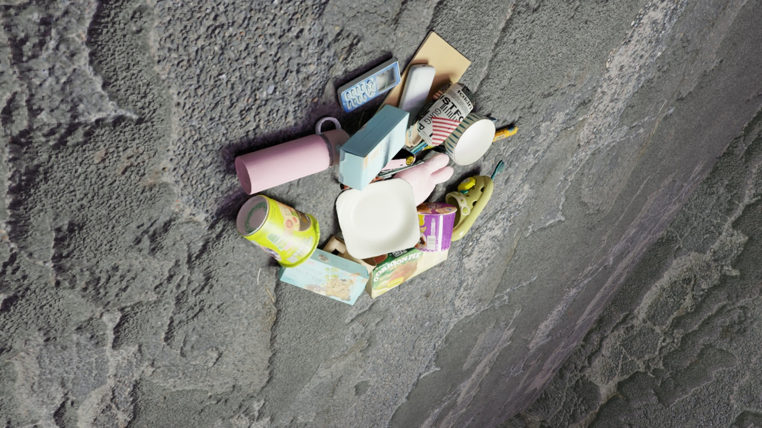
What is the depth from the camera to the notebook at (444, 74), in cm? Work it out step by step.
Opposite edges: (434, 31), (382, 106)
True size across the line of sight: about 17.6 cm
Apparent size = sqrt((434 - 382)^2 + (106 - 31)^2) = 91 px
Focal length: about 550 px
Distance from the camera = focal length * true size / apparent size = 550 * 17.6 / 91 = 106.4 cm
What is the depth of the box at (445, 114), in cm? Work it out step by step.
Opposite edges: (465, 85), (412, 144)
True size across the line of sight: about 15.3 cm
Apparent size = sqrt((465 - 412)^2 + (144 - 85)^2) = 79 px
Distance from the camera = focal length * true size / apparent size = 550 * 15.3 / 79 = 106.5 cm
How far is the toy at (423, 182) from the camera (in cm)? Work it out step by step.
Opposite edges: (411, 187), (448, 157)
True size across the line of sight: about 10.4 cm
Apparent size = sqrt((448 - 411)^2 + (187 - 157)^2) = 48 px
Distance from the camera = focal length * true size / apparent size = 550 * 10.4 / 48 = 119.2 cm
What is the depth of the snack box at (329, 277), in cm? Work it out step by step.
Opposite edges: (281, 268), (360, 295)
True size across the line of sight: about 17.2 cm
Apparent size = sqrt((360 - 281)^2 + (295 - 268)^2) = 83 px
Distance from the camera = focal length * true size / apparent size = 550 * 17.2 / 83 = 114.0 cm
